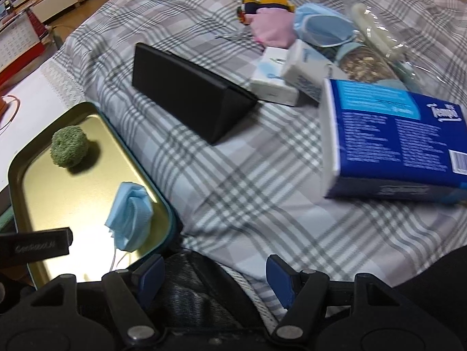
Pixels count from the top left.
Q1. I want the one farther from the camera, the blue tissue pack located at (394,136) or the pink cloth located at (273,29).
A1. Farther: the pink cloth

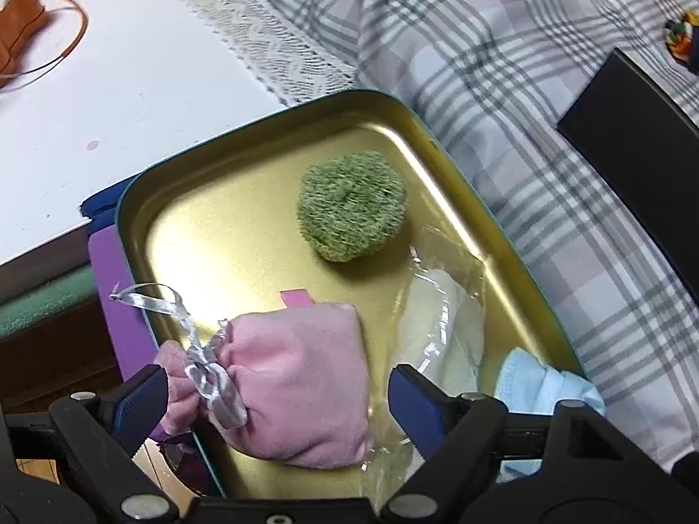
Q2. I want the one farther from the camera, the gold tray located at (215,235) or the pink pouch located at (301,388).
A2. Farther: the gold tray

